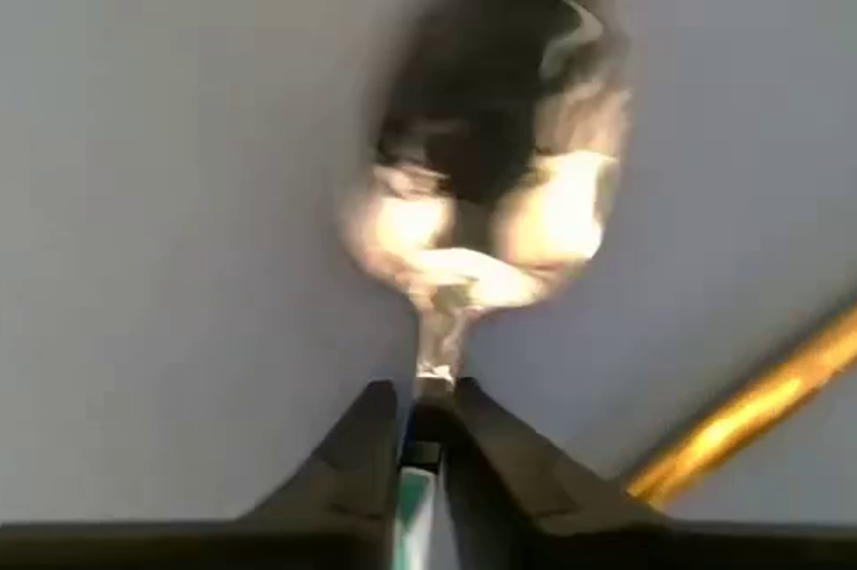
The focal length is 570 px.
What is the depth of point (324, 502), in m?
0.062
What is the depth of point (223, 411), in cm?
11.5
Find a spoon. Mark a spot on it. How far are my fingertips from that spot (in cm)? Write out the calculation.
Where the fingertips would meet: pixel (420, 408), depth: about 10.9 cm
Spoon: pixel (475, 214), depth: about 9.8 cm
Ahead = object depth - fingertip depth = 9.8 - 10.9 = -1.1 cm
Right of the fingertips: about 0.8 cm
Down from the fingertips: about -3.5 cm
Distance = sqrt(ahead^2 + right^2 + down^2) = sqrt((-1.1)^2 + 0.8^2 + (-3.5)^2) = 3.8 cm
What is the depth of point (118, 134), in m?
0.111
